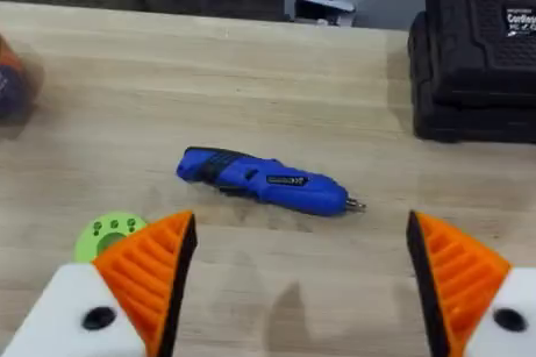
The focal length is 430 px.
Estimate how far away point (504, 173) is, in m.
0.54
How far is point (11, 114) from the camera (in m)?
0.56
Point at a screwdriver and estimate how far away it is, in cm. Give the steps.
Location: (265, 183)
Endpoints: (180, 159), (360, 203)
Span in the image = √((360 - 180)² + (203 - 159)²) = 185 px
Physical span ≈ 22.4 cm
Distance = focal length × physical span / span in the image = 430 × 22.4 / 185 = 52.1 cm
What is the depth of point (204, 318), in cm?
47.6
